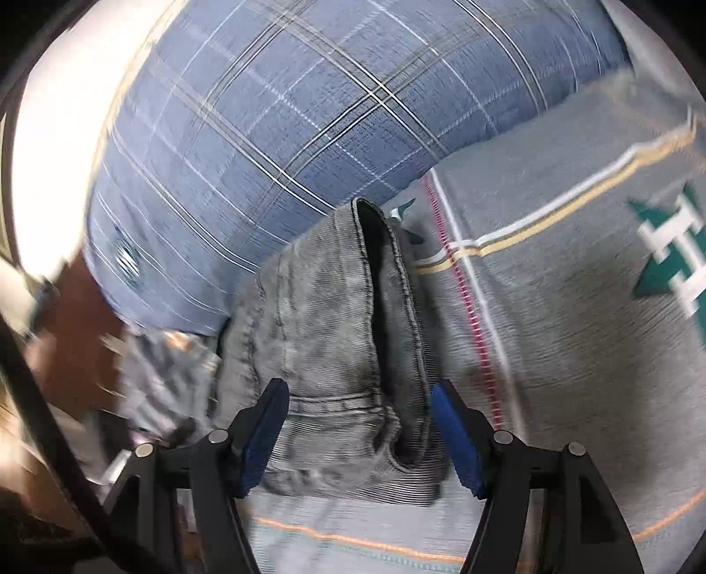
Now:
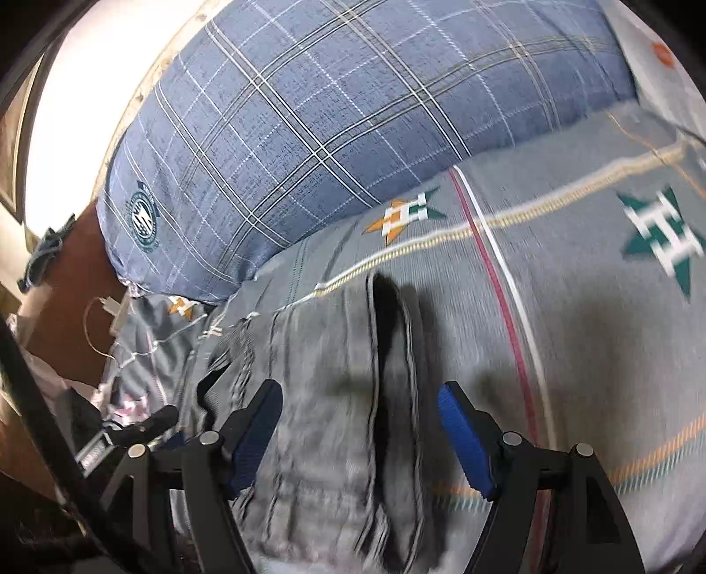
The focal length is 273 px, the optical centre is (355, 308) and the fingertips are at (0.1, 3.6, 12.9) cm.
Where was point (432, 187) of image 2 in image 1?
[407, 200]
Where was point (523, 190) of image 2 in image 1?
[508, 201]
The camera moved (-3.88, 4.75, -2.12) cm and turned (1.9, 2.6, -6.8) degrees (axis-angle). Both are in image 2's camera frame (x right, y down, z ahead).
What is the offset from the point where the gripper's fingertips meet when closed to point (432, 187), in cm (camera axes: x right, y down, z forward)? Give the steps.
In image 1: (407, 200)
Lens distortion: too large to triangulate
Estimated depth ≈ 28.7 cm
Right of the camera ≈ 8.9 cm
Down from the camera ≈ -14.1 cm
From the fingertips = (right, down, depth) − fingertips = (8.9, -14.1, 28.7) − (0.1, 3.6, 12.9) = (8.8, -17.7, 15.8) cm
Between the fingers? no
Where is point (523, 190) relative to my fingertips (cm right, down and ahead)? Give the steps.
In image 1: (508, 201)
Lens distortion: too large to triangulate
Estimated depth ≈ 19.9 cm
Right of the camera ≈ 15.5 cm
Down from the camera ≈ -10.9 cm
From the fingertips = (right, down, depth) − fingertips = (15.5, -10.9, 19.9) − (0.1, 3.6, 12.9) = (15.4, -14.5, 7.0) cm
Between the fingers? no
